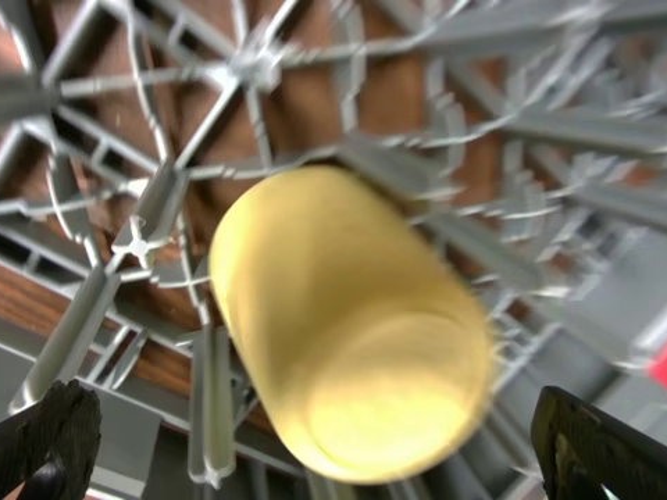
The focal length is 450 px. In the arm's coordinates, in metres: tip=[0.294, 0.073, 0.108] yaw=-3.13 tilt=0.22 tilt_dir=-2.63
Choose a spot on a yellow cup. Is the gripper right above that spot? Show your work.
Yellow cup: at (357, 324)
Where the gripper would land: (305, 385)
Offset right in the image ≈ 0.012 m
Offset up in the image ≈ 0.014 m
Image right, in the arm's axes = (cos(yaw), sin(yaw)) = (cos(-3.13), sin(-3.13)) = (-1.000, -0.012)
Image up, in the arm's axes = (-sin(yaw), cos(yaw)) = (0.012, -1.000)
Move = offset right × image right + offset up × image up = 0.012 × (-1.000, -0.012) + 0.014 × (0.012, -1.000) = (-0.012, -0.014) m
Goal = tip + move = (0.294, 0.073) + (-0.012, -0.014) = (0.282, 0.059) m
Distance to move = √((-0.012)² + (-0.014)²) = 0.018 m
Lined up (within 0.02 m)? 0.018 < 0.02, so yes
